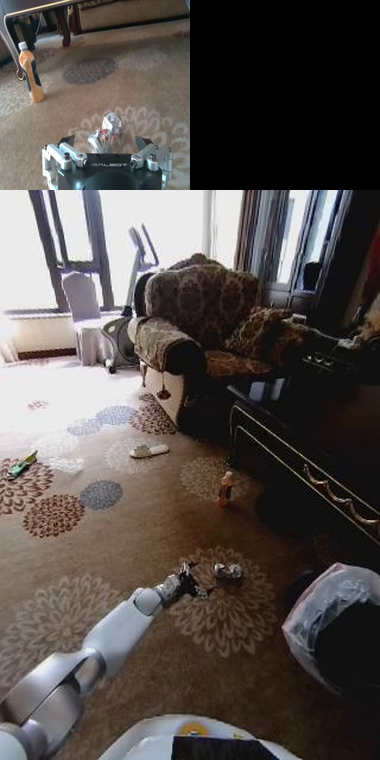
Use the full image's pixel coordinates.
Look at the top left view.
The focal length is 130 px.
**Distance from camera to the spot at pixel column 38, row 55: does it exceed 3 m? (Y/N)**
N

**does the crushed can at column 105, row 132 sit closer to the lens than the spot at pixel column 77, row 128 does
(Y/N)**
Y

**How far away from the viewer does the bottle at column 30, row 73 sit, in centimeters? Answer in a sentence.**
From the lens, the bottle at column 30, row 73 is about 59.2 cm away.

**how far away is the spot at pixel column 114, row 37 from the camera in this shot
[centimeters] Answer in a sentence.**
In camera coordinates, the spot at pixel column 114, row 37 has a depth of 138.6 cm.

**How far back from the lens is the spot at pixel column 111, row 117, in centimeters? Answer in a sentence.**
The spot at pixel column 111, row 117 appears at a camera distance of 38.4 cm.

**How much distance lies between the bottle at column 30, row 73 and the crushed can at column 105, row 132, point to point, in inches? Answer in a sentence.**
The 3D distance between the bottle at column 30, row 73 and the crushed can at column 105, row 132 comes to 16.7 in.

